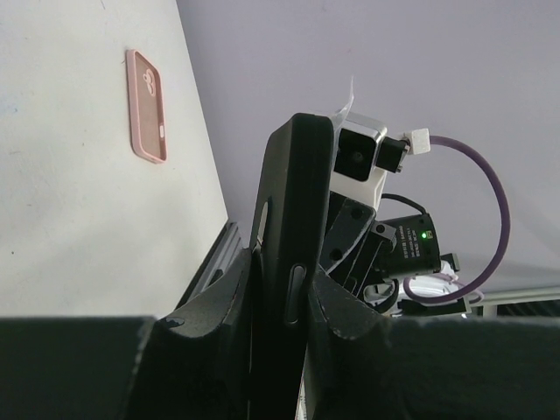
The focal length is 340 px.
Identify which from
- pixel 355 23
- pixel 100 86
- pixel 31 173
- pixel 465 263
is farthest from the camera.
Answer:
pixel 465 263

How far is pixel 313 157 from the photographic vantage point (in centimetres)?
9.9

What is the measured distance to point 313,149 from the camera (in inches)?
3.89

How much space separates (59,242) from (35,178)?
0.06m

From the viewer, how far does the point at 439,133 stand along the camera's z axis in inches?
29.84

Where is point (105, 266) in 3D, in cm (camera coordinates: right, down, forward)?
(-19.0, 5.5, 36.5)

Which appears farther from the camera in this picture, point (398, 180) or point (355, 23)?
point (398, 180)

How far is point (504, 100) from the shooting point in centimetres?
71.6

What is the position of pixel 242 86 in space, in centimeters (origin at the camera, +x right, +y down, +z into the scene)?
(-8.9, -28.6, 75.9)

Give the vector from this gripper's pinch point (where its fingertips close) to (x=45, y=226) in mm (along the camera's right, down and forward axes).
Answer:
(-204, -8, 144)

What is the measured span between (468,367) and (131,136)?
48.2cm

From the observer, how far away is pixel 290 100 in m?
0.76

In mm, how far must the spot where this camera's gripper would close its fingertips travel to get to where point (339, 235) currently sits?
94

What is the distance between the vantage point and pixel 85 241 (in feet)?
1.11

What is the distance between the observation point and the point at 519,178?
77.7cm

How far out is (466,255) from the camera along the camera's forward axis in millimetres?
864

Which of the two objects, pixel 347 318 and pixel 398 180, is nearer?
pixel 347 318

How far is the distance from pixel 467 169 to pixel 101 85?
74.3 centimetres

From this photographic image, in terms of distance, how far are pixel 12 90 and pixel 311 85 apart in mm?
577

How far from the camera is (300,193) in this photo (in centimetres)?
9.9

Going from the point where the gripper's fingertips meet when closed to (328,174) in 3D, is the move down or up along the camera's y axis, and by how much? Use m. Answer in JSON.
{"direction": "up", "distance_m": 0.029}

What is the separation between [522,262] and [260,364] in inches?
38.27

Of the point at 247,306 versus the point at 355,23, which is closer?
the point at 247,306

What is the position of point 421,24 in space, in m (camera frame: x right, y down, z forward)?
(0.277, -0.383, 0.680)

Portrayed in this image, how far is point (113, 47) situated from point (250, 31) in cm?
36.8

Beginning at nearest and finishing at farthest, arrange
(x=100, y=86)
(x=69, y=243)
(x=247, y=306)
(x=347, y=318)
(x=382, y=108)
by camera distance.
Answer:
1. (x=347, y=318)
2. (x=247, y=306)
3. (x=69, y=243)
4. (x=100, y=86)
5. (x=382, y=108)

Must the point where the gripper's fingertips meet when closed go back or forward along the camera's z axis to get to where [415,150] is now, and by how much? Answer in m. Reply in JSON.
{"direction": "forward", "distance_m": 0.109}
